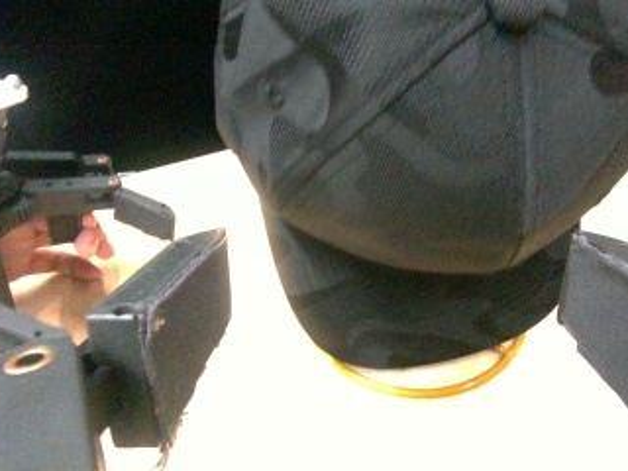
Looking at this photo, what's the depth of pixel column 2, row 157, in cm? 26.0
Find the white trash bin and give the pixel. not in this picture
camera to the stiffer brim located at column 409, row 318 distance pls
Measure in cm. 24.0
